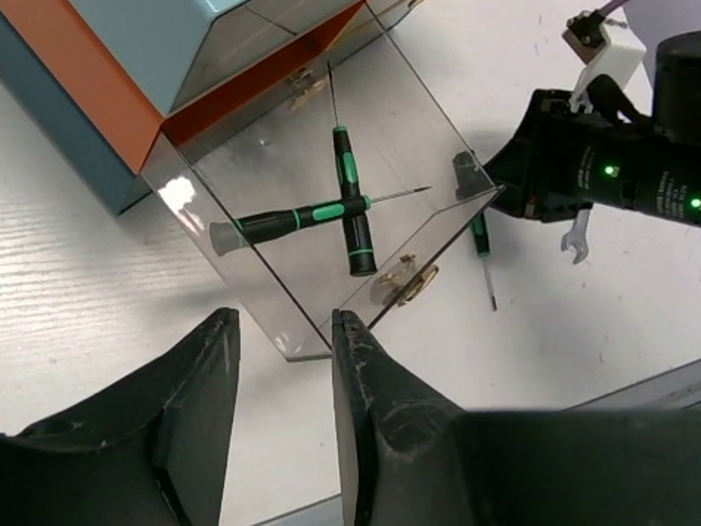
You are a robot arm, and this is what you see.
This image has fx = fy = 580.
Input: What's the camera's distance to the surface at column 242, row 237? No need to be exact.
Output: approximately 28 cm
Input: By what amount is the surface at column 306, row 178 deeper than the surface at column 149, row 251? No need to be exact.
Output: approximately 8 cm
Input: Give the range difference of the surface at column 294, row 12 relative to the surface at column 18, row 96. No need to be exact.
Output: approximately -11 cm
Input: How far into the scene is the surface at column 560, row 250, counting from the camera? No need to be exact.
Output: approximately 59 cm
